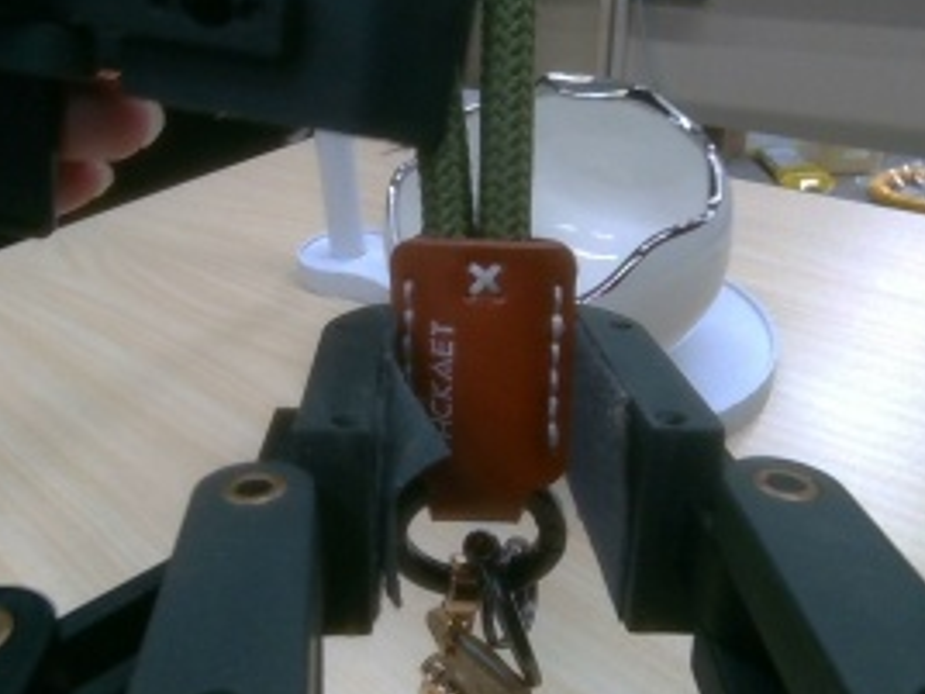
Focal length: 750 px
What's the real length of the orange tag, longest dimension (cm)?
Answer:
3.4
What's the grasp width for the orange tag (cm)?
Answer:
1.9
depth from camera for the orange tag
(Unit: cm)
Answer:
9.0
